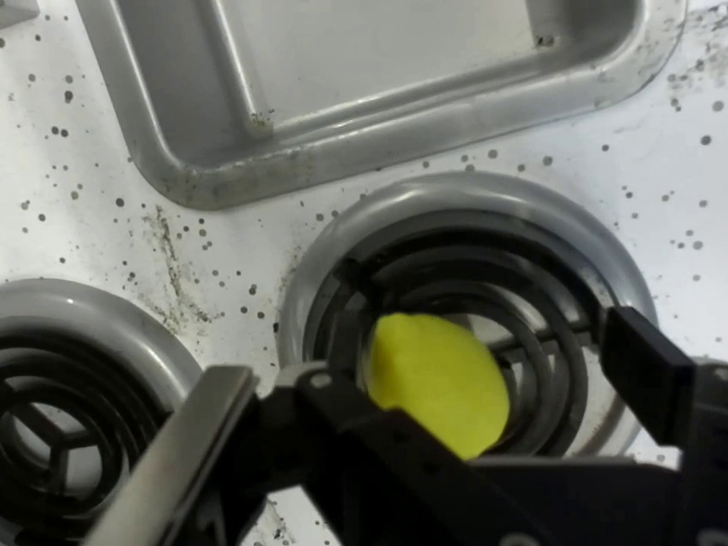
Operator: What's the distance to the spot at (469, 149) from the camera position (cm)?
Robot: 19.1 cm
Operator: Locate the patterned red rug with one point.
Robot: not visible
